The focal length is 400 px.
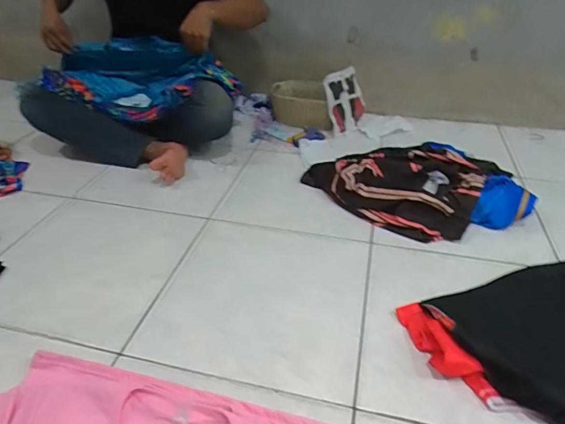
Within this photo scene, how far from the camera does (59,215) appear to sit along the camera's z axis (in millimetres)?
1027

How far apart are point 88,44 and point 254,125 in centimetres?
60.0

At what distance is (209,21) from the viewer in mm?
1365

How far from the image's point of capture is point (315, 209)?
106.2 centimetres

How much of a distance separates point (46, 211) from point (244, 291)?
61.1 cm

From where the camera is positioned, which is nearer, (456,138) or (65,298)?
(65,298)

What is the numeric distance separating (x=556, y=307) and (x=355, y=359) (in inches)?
14.24

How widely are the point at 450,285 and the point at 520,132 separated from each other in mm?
1021

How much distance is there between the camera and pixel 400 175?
3.533 ft

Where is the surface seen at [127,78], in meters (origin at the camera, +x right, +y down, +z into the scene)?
(-0.522, -0.452, 1.365)

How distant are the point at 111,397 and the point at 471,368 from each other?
0.559 meters

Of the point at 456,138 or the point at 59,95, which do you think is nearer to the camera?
the point at 59,95

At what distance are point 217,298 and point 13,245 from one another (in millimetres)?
556

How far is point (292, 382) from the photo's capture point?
2.125 ft

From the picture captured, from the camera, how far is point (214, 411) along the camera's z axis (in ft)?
1.901

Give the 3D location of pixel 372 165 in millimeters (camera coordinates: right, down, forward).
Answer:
(249, -129, 1121)

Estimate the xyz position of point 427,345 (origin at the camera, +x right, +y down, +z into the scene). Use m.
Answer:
(0.249, 0.230, 0.696)

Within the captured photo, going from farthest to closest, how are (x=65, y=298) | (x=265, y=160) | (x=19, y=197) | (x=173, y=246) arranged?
(x=265, y=160) → (x=19, y=197) → (x=173, y=246) → (x=65, y=298)

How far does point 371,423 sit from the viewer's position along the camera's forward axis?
597 millimetres

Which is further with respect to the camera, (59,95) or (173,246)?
(59,95)

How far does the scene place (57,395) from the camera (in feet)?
1.990

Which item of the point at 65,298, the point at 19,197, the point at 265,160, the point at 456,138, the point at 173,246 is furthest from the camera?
the point at 456,138

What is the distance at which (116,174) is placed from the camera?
1.171 m
